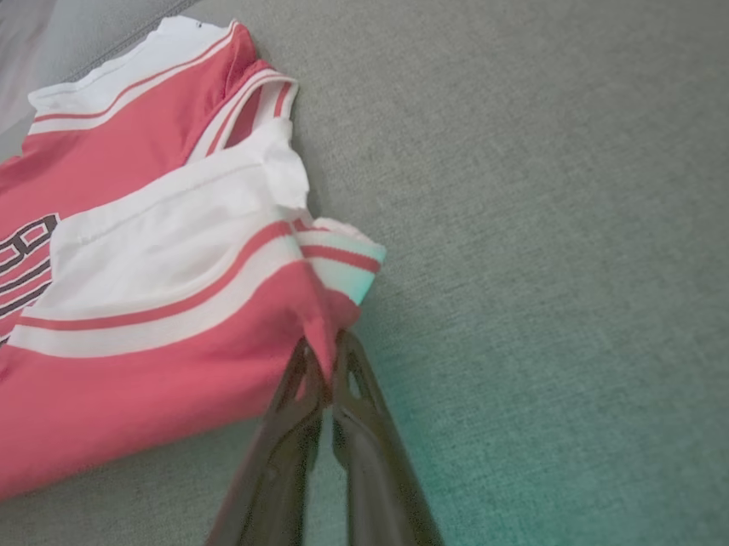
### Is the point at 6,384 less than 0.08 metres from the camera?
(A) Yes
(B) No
(B) No

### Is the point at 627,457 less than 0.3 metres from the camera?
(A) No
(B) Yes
(B) Yes

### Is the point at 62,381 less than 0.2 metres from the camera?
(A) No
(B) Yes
(B) Yes

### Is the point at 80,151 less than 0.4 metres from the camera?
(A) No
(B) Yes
(B) Yes

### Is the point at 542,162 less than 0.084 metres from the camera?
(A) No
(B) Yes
(A) No

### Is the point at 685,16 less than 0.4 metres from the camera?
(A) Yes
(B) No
(A) Yes

